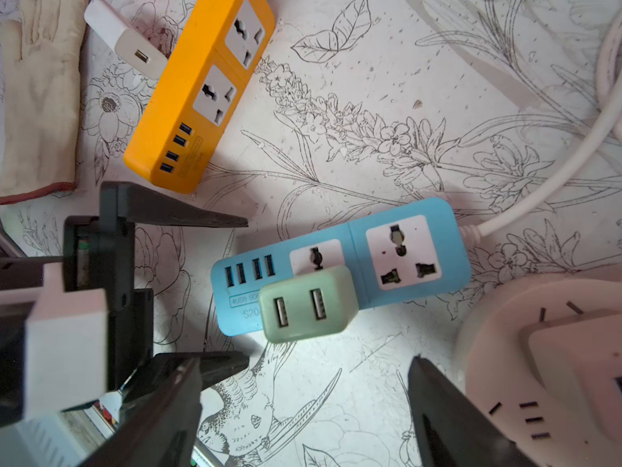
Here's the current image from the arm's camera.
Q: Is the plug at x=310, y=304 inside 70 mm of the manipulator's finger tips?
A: yes
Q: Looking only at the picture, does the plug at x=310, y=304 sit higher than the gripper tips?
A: yes
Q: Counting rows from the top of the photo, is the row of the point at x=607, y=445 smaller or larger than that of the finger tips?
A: larger
